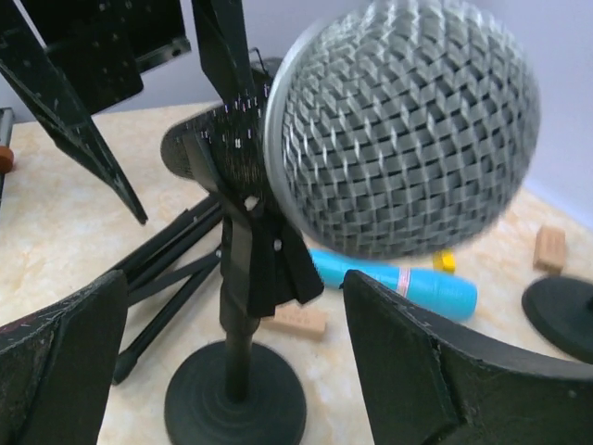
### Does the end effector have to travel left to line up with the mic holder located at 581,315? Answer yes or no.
No.

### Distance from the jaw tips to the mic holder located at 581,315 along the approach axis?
97 mm.

